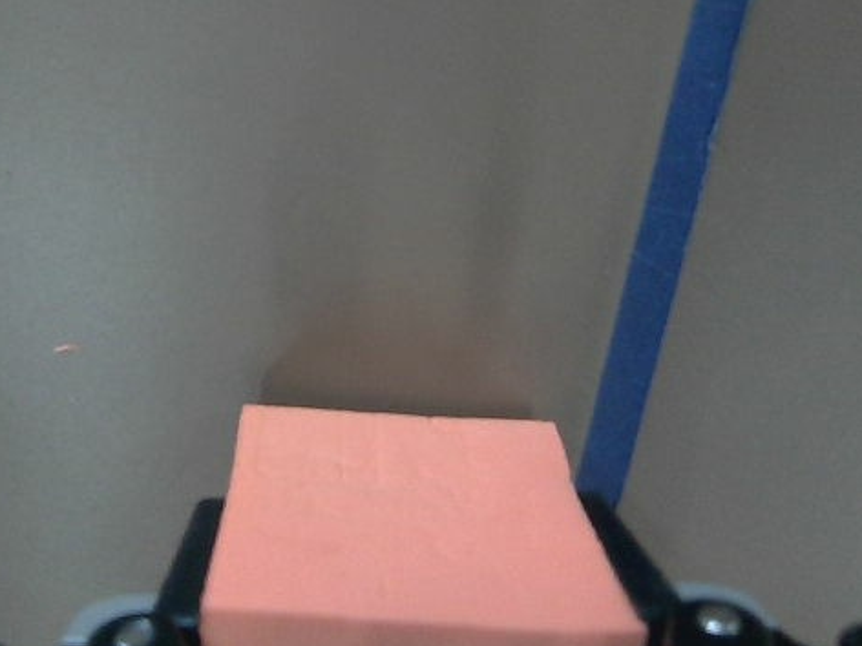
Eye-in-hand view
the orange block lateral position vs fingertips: left: 4 mm
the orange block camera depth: 120 mm
